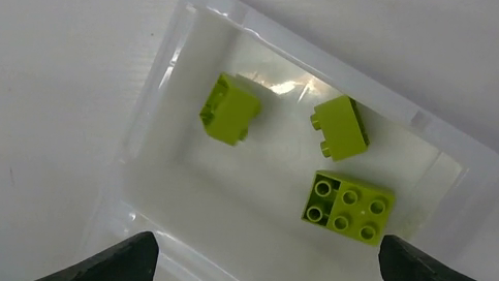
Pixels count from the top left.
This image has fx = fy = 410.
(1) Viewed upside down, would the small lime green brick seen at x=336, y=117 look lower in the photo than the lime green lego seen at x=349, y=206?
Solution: yes
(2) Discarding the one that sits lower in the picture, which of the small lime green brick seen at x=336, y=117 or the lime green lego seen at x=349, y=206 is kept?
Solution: the small lime green brick
